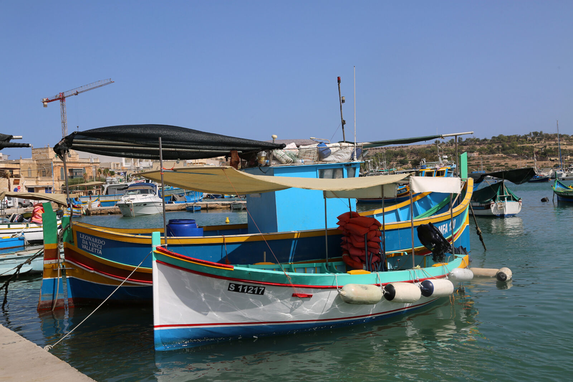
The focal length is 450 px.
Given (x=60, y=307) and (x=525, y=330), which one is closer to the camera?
(x=525, y=330)

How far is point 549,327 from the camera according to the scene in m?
8.64

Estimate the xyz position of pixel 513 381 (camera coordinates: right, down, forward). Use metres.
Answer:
(3.30, 2.77, 6.53)

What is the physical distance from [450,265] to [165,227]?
630 centimetres

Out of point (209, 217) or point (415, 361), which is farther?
point (209, 217)

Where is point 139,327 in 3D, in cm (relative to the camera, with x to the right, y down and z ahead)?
(-310, 286, 944)

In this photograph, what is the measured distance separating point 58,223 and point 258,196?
1853 cm

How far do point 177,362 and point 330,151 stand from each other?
6.48 meters

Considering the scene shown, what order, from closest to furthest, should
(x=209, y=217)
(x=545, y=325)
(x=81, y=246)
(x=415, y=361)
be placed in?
(x=415, y=361) → (x=545, y=325) → (x=81, y=246) → (x=209, y=217)

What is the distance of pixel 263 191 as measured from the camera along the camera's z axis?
9922 mm

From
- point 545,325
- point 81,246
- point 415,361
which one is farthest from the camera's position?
point 81,246

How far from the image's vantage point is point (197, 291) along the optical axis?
7.50 metres

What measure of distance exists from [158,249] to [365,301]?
12.2 feet

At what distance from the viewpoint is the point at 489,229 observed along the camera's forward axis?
80.3 ft

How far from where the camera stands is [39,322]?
1013 centimetres

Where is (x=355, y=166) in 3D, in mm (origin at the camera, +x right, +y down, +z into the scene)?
(1807, -648, 11773)

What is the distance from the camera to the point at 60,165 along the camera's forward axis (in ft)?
253

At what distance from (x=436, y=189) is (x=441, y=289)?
84.4 inches

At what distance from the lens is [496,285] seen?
1205 centimetres

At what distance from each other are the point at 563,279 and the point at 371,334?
22.9 ft

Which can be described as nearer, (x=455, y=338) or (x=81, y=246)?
(x=455, y=338)

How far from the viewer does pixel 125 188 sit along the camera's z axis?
185ft

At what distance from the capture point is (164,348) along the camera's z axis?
25.0ft
